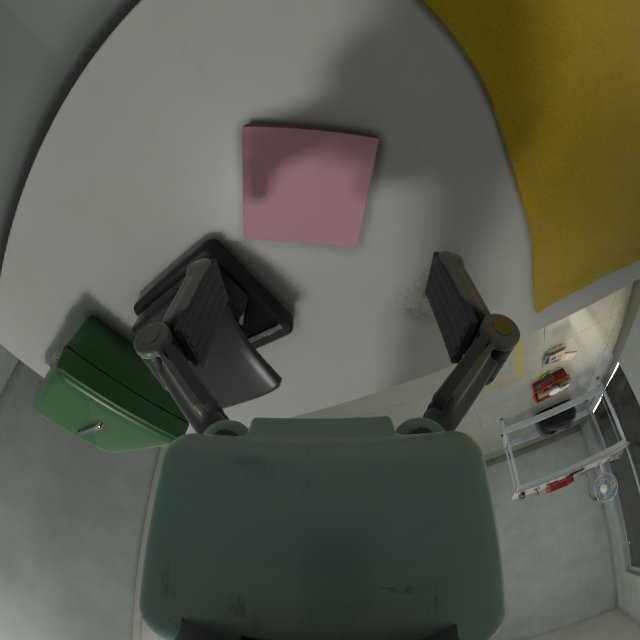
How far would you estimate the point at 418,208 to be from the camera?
7.25 inches

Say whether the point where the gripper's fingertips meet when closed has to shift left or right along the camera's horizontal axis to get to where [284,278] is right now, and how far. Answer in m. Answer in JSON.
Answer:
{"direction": "left", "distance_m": 0.030}

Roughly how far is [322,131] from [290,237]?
0.073 meters

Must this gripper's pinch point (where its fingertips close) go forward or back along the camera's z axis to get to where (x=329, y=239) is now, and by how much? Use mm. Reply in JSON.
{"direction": "forward", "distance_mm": 58}

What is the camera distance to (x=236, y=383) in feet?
0.694

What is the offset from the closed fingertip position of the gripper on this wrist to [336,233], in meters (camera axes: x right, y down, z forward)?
(0.008, -0.035, 0.055)

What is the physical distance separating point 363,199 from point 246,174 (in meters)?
0.072

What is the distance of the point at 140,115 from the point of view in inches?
5.20

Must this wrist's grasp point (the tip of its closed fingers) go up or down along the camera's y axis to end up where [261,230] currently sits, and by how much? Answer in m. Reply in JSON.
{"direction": "up", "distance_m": 0.037}

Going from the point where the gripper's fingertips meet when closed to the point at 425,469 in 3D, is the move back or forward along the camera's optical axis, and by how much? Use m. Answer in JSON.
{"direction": "back", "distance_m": 0.086}

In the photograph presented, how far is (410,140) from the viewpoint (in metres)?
0.151

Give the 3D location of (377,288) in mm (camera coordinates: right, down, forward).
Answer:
(46, -25, 236)

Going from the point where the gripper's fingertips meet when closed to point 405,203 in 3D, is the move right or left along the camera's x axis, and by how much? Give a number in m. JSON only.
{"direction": "right", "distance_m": 0.054}

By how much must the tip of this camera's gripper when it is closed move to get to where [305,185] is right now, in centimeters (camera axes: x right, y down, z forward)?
(-1.1, -5.8, 3.1)

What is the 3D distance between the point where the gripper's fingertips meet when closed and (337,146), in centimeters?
7.6

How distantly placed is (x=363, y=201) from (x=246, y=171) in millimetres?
73

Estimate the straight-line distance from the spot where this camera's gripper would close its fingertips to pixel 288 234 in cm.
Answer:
6.9

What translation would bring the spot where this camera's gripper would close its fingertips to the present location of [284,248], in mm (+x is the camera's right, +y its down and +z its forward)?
(-28, -30, 75)

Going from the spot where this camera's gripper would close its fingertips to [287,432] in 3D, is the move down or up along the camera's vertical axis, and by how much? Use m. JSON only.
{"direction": "down", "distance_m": 0.045}

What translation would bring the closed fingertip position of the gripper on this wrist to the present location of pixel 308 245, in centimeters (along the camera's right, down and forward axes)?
(-1.0, -3.1, 7.3)
